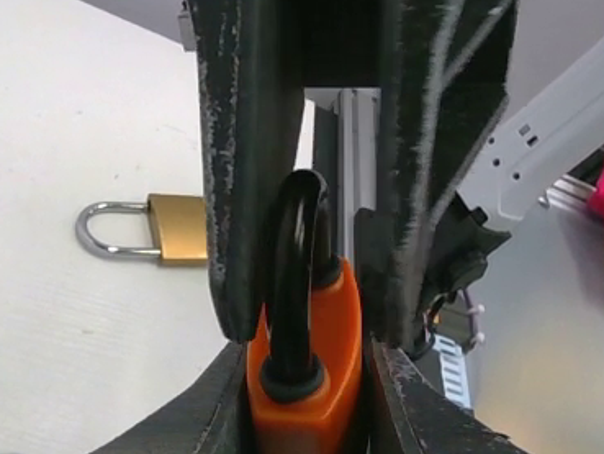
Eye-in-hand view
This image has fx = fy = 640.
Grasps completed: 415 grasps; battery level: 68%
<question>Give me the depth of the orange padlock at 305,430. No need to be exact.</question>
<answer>Approximately 10 cm</answer>
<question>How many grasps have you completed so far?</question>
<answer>415 grasps</answer>
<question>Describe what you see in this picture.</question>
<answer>A black gripper is at an orange object with a black curved shackle, and a brass-coloured padlock with a silver shackle lies on a white surface behind it.</answer>
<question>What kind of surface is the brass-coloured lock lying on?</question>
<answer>A white tabletop</answer>
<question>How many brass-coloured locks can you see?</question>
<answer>One</answer>
